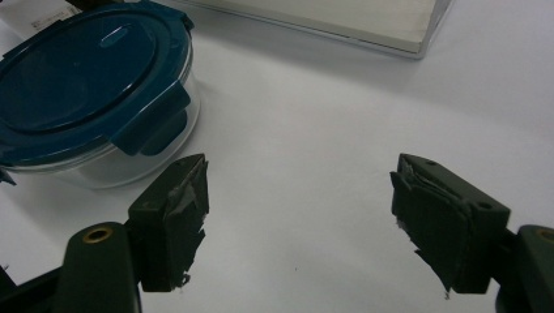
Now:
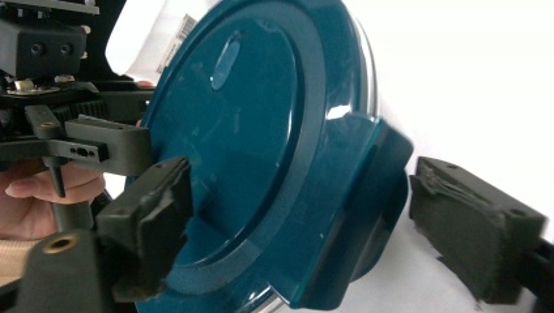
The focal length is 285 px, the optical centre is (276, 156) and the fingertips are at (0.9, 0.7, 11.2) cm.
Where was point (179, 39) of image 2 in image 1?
[69, 11]
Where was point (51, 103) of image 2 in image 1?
out of view
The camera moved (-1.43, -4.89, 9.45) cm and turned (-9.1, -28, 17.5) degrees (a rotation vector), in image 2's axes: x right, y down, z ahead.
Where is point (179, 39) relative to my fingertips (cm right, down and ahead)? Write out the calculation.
In image 1: (69, 11)
Lens distortion: small, but the point shifts too little to triangulate reliably
Depth ≈ 28.8 cm
Right of the camera = (x - centre x) * depth / focal length = (179 - 276) * 28.8 / 285 = -9.8 cm
Down from the camera = (y - centre y) * depth / focal length = (39 - 156) * 28.8 / 285 = -11.8 cm
From the fingertips = (right, down, depth) - fingertips = (-9.8, -11.8, 28.8) - (0.9, 0.7, 11.2) = (-10.7, -12.5, 17.6) cm
If I closed now, would that point be between the fingertips? no
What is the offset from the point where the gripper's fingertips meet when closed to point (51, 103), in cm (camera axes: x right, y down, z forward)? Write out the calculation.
In image 1: out of view, so can't triangulate
Depth ≈ 16.0 cm
Right of the camera ≈ -12.8 cm
Down from the camera ≈ -3.0 cm
From the fingertips = (right, down, depth) - fingertips = (-12.8, -3.0, 16.0) - (0.9, 0.7, 11.2) = (-13.7, -3.7, 4.8) cm
If I closed now, would that point be between the fingertips? no
